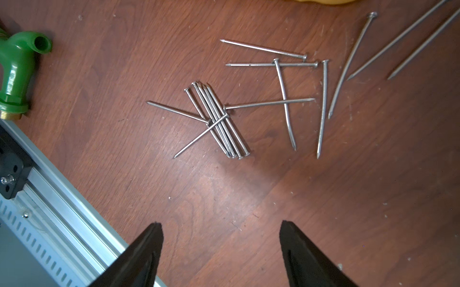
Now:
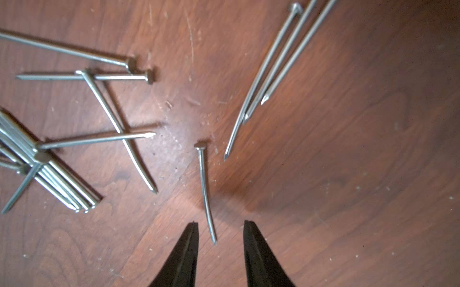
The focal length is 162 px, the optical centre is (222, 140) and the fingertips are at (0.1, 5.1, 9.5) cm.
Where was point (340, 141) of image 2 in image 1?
out of view
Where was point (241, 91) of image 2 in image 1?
[377, 75]
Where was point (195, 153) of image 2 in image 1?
[332, 120]
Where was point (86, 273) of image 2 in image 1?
[211, 221]
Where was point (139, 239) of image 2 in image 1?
[267, 192]
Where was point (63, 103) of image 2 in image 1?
[247, 81]
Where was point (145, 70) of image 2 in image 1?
[312, 61]
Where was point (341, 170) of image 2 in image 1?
out of view
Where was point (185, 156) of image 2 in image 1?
[324, 121]
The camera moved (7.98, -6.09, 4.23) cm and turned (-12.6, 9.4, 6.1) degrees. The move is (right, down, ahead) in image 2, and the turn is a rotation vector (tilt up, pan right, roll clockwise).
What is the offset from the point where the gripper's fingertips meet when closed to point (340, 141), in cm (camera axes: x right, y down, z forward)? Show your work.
Match in image 1: out of view, so can't triangulate
Depth ≈ 8.8 cm
Right of the camera = (x - centre x) × depth / focal length = (340 - 222) × 8.8 / 162 = 6.4 cm
Down from the camera = (y - centre y) × depth / focal length = (141 - 140) × 8.8 / 162 = 0.1 cm
Offset = (right, down, depth) - fingertips = (6.4, 0.1, 8.8) - (0.1, 5.1, 9.5) = (6.3, -5.0, -0.7) cm
Would closing now pinch that exact spot? no
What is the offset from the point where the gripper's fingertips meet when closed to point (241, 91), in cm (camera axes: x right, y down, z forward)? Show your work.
Match in image 1: (377, 75)
Lens distortion: small
With the camera's turn undone = (377, 75) rotated by (12.6, -9.4, -6.1) degrees = (338, 26)
Shift in x = 338 - 241 = 97 px
Pixels from centre = 338 - 222 = 116 px
Depth = (focal length × move right - pixels from centre × move ahead) / shift = (162 × 7.98 - 116 × 4.23) / 97 = (1292.76 - 490.68) / 97 = 802.08 / 97 = 8.3 cm
Right of the camera ≈ 1.0 cm
Down from the camera ≈ -2.3 cm
Offset = (right, down, depth) - fingertips = (1.0, -2.3, 8.3) - (0.1, 5.1, 9.5) = (0.9, -7.4, -1.2) cm
Would closing now pinch that exact spot? no
